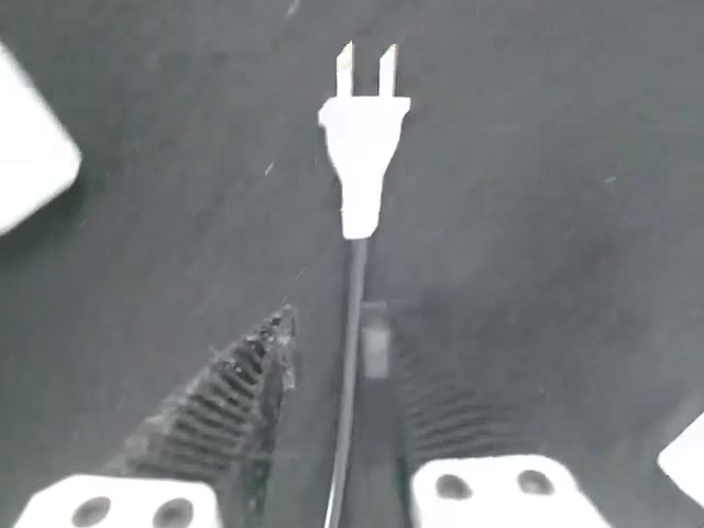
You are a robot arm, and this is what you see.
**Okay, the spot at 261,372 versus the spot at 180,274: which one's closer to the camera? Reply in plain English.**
Weighing the spot at 261,372 against the spot at 180,274 for camera distance, the nearer is the spot at 261,372.

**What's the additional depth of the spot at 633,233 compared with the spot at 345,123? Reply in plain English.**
The difference in camera distance, the spot at 633,233 minus the spot at 345,123, is 1.4 in.

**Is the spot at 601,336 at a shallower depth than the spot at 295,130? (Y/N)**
N.

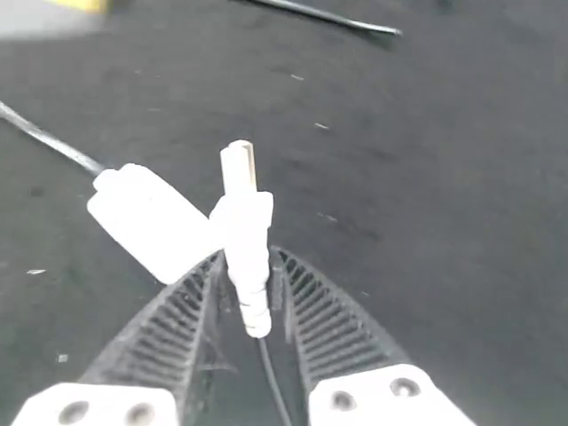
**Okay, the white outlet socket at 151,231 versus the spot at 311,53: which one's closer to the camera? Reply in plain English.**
Weighing the white outlet socket at 151,231 against the spot at 311,53 for camera distance, the nearer is the white outlet socket at 151,231.

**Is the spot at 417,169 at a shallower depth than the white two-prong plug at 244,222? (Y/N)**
N.

